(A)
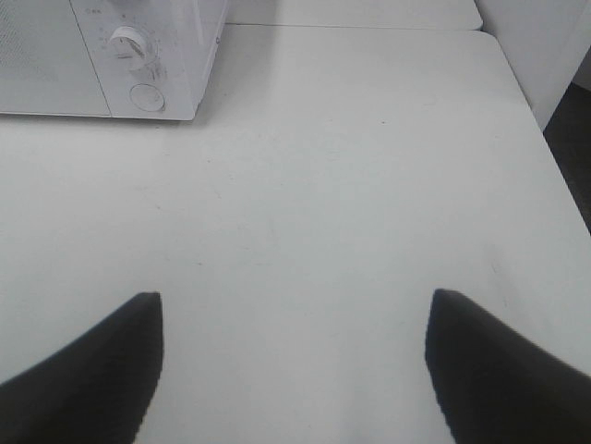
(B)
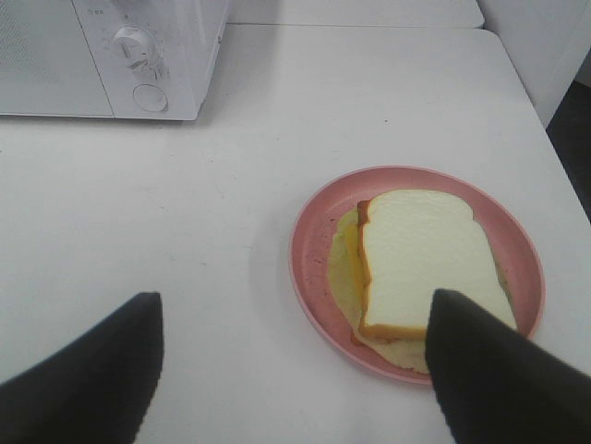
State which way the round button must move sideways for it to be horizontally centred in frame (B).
Right

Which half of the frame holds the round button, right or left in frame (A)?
Left

